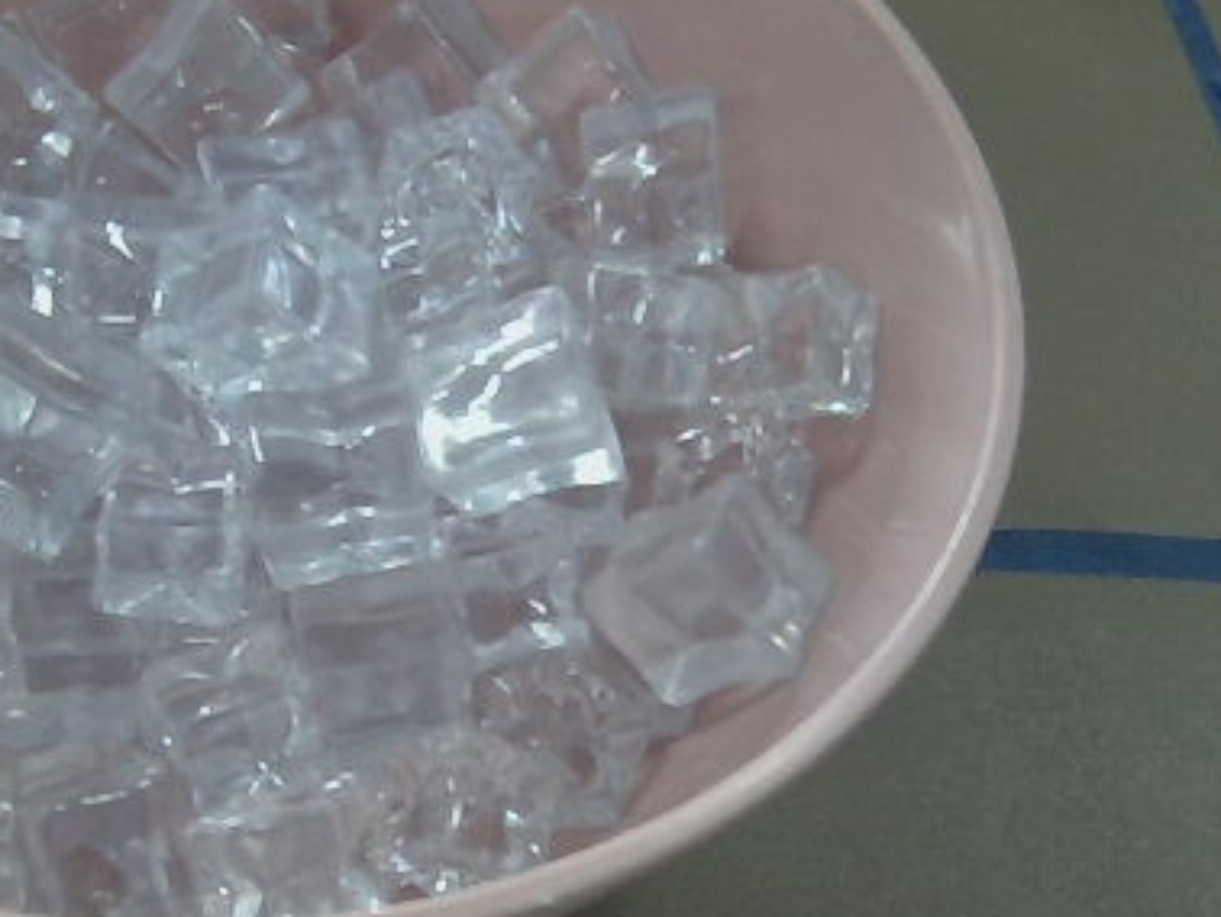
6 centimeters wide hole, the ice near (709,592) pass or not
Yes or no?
Yes

